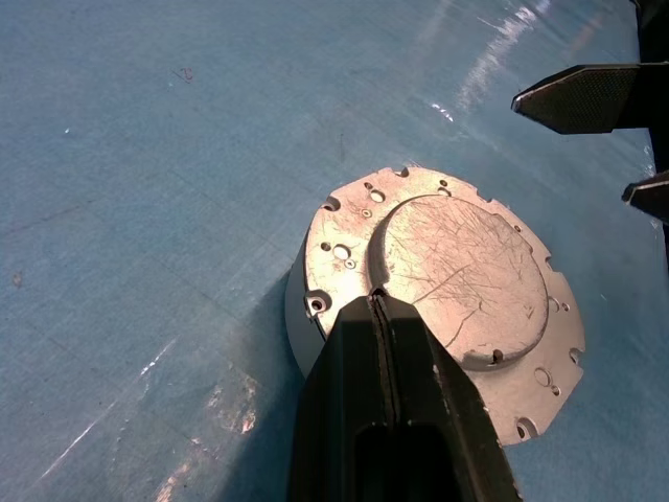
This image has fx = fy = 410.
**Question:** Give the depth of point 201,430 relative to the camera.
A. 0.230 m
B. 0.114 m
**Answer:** B

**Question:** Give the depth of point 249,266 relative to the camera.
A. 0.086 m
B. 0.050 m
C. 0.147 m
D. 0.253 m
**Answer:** C

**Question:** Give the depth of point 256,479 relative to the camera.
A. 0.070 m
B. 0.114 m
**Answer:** B

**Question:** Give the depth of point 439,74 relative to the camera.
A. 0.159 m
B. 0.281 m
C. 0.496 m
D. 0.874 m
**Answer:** B

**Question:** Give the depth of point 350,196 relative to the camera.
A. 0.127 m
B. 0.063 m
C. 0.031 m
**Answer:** A

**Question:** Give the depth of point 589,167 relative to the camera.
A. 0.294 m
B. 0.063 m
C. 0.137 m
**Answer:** A

